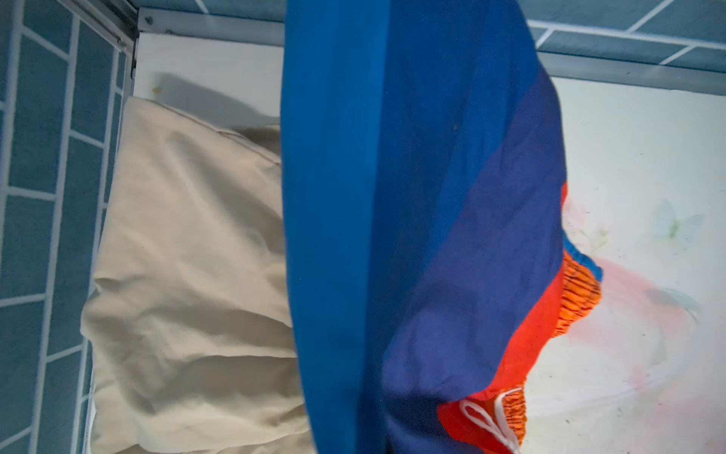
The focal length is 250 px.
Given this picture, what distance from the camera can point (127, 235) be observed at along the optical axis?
234mm

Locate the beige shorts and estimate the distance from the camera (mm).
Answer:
[188,275], 226 mm

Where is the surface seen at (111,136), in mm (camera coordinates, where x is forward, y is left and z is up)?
(294, 280, 120)

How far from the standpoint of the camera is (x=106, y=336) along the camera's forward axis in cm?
21.7

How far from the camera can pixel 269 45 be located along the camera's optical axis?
25.7cm

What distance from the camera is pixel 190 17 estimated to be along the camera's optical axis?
268 millimetres

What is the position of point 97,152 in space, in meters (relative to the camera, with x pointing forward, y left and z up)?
(0.282, 0.285, 0.099)

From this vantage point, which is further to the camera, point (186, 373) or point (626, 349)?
point (626, 349)

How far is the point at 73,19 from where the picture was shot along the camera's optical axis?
24.8 cm

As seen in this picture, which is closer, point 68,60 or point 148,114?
point 148,114

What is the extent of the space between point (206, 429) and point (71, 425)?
0.233 meters

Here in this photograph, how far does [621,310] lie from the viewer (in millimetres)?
240

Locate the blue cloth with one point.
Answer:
[392,216]

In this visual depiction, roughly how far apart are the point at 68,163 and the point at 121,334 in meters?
0.180

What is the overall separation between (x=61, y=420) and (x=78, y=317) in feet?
0.347

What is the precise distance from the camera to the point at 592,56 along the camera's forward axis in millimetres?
245

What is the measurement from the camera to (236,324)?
8.35 inches

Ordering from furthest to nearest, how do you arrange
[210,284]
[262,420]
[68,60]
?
[68,60] → [210,284] → [262,420]

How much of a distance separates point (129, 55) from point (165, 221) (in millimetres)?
198
